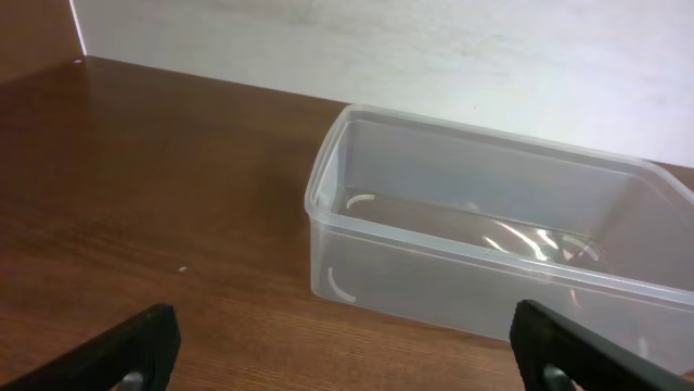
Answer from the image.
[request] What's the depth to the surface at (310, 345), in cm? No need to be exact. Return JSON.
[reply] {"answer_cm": 25}
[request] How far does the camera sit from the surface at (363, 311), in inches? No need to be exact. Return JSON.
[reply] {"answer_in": 11}
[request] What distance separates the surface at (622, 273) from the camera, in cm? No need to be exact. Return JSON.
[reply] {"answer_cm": 35}
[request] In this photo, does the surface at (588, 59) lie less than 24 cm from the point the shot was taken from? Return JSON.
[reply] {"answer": false}
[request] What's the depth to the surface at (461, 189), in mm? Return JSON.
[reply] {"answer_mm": 392}
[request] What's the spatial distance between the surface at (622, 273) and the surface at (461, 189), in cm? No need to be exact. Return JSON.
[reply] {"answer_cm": 18}
